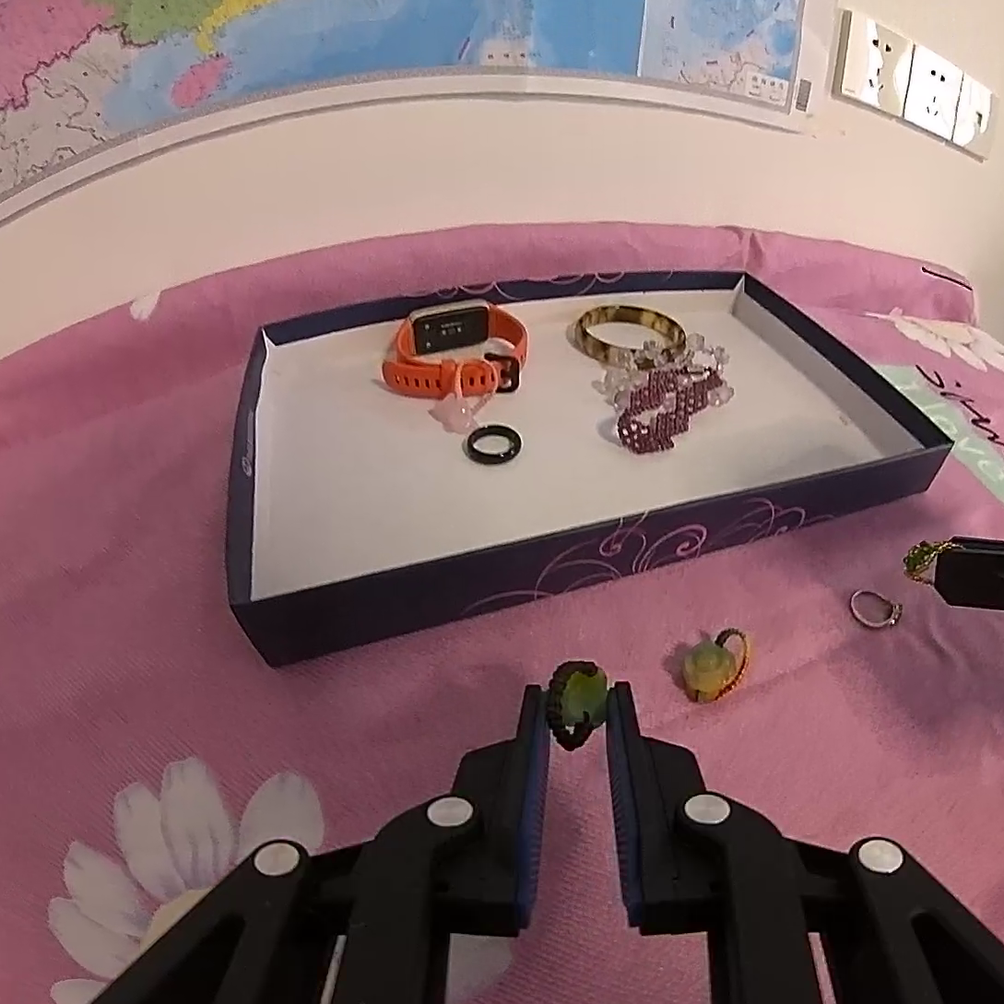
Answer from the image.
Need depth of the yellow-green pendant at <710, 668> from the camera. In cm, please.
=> From where the picture was taken, the yellow-green pendant at <710, 668> is about 16.0 cm away.
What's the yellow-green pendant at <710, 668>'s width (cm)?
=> The yellow-green pendant at <710, 668> is roughly 1.7 cm across.
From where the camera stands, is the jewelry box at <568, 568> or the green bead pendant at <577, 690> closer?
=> Comparing how far the jewelry box at <568, 568> and the green bead pendant at <577, 690> are from the camera, the nearer is the green bead pendant.
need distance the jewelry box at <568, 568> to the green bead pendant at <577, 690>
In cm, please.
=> A straight line from the jewelry box at <568, 568> to the green bead pendant at <577, 690> would be 5.4 cm long.
